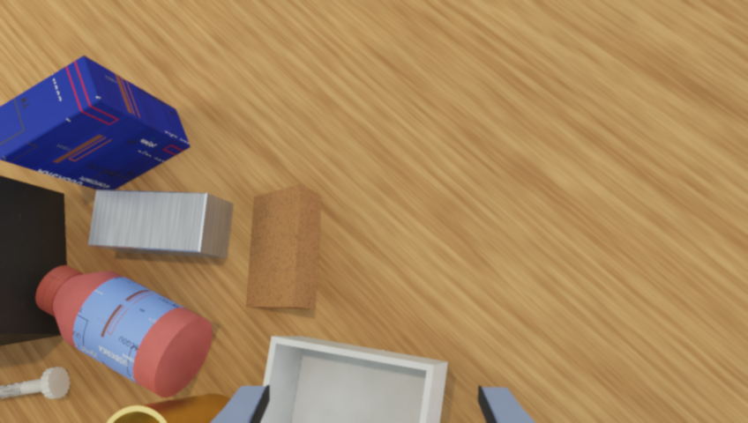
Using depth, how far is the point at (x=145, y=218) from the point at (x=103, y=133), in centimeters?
5.3
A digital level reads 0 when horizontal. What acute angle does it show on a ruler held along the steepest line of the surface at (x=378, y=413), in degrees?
0
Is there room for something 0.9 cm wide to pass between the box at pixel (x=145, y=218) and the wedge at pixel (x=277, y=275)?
yes
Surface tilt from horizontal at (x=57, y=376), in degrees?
90
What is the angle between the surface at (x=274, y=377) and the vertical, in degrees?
0
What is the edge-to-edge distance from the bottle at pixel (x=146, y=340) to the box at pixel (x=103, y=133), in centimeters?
5.0
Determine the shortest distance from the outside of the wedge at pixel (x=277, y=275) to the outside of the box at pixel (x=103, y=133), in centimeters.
5.7
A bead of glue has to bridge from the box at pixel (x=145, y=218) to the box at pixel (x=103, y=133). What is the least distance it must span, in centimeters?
1.1
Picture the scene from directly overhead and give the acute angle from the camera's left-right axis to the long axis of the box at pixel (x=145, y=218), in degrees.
5
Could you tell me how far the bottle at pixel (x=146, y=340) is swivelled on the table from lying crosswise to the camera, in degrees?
24
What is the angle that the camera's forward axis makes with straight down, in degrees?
19
